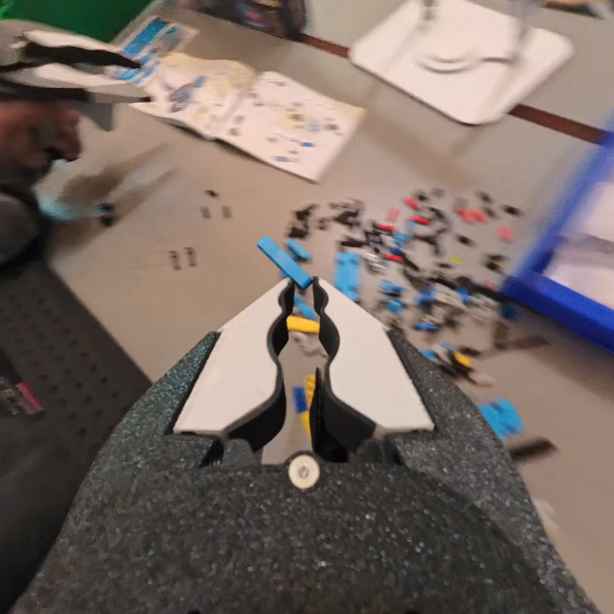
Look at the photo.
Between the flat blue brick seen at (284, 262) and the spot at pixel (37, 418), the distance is 13.7 inches.
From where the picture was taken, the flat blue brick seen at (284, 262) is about 5.9 inches away.
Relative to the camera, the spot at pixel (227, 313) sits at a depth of 11.6 inches.
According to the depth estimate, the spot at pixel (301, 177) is 13.0 inches from the camera.
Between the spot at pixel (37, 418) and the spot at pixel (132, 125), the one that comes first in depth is the spot at pixel (37, 418).
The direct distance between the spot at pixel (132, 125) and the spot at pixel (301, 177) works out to 12.4 inches.
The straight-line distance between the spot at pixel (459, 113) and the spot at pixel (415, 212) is 5.7 inches.
